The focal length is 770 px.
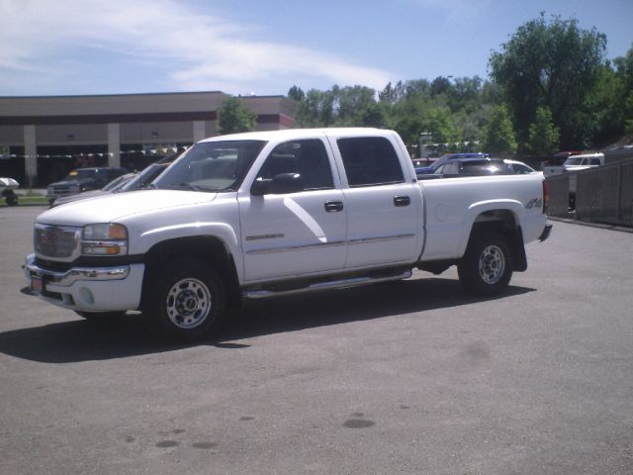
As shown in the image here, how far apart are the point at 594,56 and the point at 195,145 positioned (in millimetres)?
66039

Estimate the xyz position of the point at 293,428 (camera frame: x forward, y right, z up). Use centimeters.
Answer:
(513, -15, -127)

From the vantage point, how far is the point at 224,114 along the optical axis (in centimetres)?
5119

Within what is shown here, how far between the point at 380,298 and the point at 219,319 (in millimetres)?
2964

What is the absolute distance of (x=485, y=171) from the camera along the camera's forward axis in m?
14.6

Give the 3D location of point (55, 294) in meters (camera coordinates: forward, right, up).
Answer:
(7.36, -2.49, -0.54)

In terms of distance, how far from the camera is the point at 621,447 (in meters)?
4.80

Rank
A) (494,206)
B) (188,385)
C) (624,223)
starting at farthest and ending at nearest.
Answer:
(624,223), (494,206), (188,385)

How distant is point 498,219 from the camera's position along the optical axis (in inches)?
394

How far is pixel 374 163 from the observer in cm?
902

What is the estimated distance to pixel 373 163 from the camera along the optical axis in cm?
902

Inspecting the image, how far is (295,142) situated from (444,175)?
296 centimetres

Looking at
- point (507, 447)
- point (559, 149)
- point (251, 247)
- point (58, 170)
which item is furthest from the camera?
point (559, 149)

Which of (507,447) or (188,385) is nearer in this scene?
(507,447)

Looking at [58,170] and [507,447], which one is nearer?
[507,447]

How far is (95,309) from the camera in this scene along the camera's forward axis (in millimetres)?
7129

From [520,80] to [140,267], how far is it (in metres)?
67.0

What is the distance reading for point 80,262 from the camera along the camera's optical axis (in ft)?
23.6

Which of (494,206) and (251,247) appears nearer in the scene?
(251,247)

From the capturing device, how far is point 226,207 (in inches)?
304

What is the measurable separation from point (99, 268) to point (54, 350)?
3.38 feet

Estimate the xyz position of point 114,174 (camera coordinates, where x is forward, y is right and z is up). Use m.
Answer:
(34.50, -9.06, 2.81)

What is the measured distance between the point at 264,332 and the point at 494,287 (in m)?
3.36
